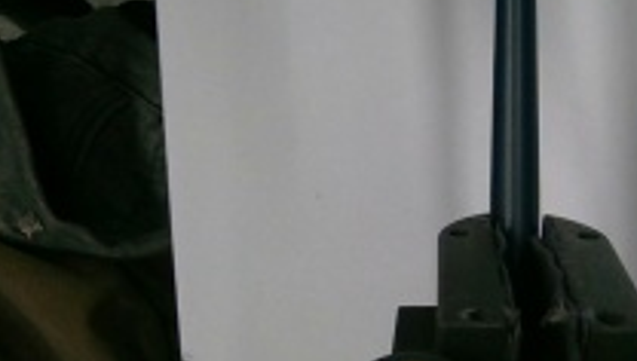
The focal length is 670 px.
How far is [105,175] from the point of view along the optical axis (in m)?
0.293

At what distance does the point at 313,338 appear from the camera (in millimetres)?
173

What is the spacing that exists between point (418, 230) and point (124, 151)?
0.165 metres

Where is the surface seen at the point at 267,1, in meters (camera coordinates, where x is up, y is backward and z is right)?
(0.051, -0.200, -0.013)

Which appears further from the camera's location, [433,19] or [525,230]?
[433,19]

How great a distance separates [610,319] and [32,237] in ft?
0.831

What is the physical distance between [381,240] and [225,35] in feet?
0.255

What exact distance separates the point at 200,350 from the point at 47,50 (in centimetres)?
19.7

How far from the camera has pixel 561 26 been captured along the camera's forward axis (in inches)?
6.44

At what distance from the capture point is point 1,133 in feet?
0.921

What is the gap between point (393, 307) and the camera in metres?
0.165

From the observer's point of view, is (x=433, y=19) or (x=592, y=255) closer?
(x=592, y=255)

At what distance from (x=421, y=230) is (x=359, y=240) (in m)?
0.017

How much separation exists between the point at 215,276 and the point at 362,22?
8.0 centimetres

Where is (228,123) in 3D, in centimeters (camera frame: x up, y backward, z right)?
(1.6, -19.6, -2.4)

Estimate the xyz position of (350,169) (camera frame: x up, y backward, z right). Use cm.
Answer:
(0.3, -17.9, 0.9)

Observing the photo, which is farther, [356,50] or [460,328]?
[356,50]

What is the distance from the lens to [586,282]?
0.074 m

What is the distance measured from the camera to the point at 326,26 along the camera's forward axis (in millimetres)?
191

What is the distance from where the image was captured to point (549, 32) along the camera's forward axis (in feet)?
0.540

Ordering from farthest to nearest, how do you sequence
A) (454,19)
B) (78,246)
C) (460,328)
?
(78,246) > (454,19) > (460,328)

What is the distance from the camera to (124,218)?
0.285m

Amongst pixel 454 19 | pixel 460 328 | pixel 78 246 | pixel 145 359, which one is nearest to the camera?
pixel 460 328
